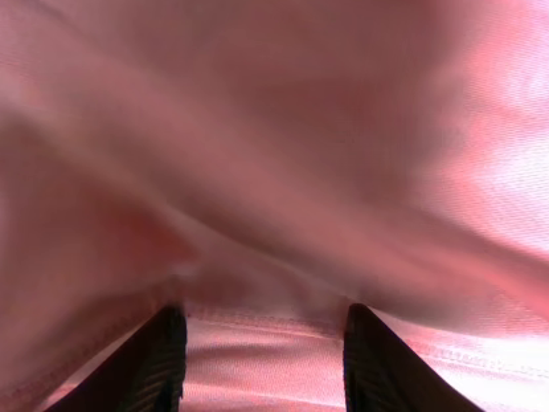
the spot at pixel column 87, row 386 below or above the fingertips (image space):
below
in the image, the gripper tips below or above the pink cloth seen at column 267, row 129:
below
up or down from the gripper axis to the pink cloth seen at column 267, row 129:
up
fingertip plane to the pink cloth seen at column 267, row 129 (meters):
0.010
